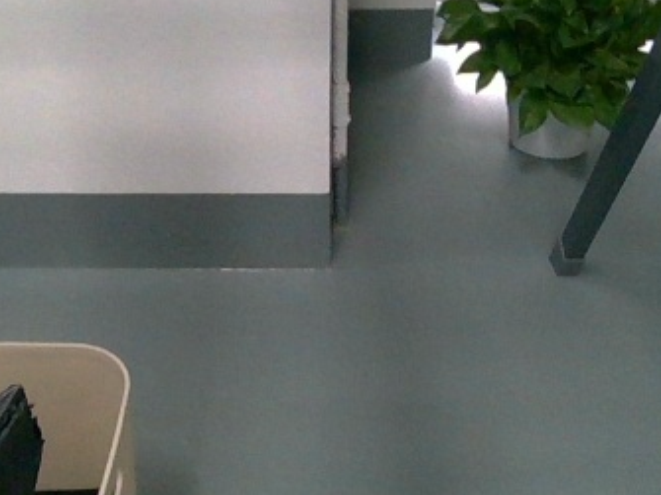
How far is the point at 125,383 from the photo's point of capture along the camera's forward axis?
1.816 ft

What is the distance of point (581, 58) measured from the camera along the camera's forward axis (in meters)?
1.306

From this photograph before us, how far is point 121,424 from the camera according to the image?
1.756ft

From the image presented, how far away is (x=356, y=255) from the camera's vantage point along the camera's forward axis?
3.746 feet

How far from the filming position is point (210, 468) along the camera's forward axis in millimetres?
799

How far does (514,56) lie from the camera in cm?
131.9

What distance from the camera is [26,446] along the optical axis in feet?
0.305

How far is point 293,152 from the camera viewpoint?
3.336 ft

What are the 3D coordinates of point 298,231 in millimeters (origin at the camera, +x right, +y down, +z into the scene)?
(-45, -22, 1080)

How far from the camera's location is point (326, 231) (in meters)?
1.083
